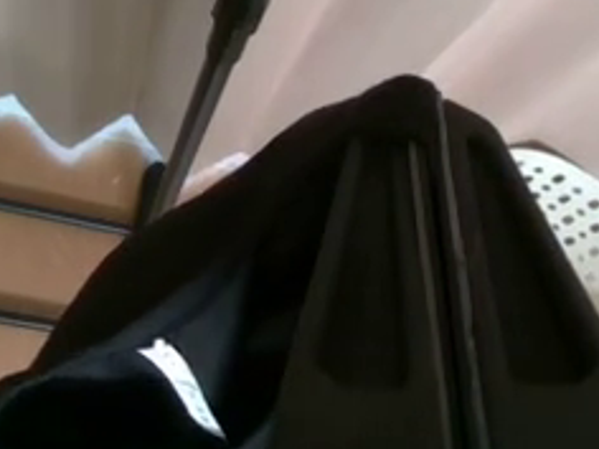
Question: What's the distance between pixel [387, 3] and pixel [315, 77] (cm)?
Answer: approx 21.5 centimetres

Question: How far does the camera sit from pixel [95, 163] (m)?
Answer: It's about 1.329 metres away.

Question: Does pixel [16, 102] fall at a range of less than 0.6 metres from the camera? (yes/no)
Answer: No

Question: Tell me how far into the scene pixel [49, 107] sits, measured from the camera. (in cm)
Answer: Estimated at 119.4 centimetres.

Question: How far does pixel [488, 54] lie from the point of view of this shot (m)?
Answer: Estimated at 0.957 metres.

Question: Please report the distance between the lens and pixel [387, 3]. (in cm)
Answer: Looks like 88.3 centimetres.

